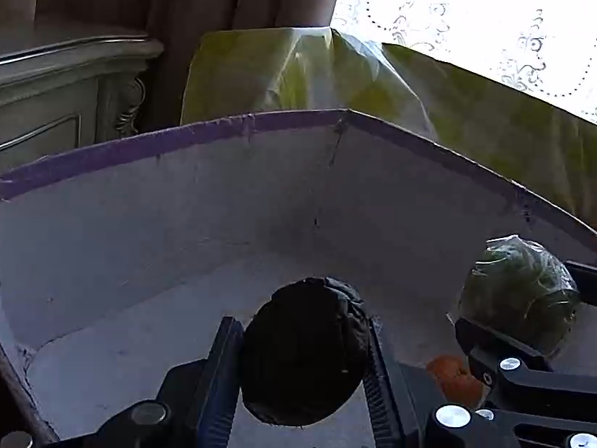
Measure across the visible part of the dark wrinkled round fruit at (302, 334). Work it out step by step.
Physical size ≈ 3.9 cm
Endpoints: (299, 280), (309, 425)
Size in the image = √((309 − 299)² + (425 − 280)²) = 145 px
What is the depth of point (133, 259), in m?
0.27
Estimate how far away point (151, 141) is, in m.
0.24
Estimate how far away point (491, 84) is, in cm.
59.5
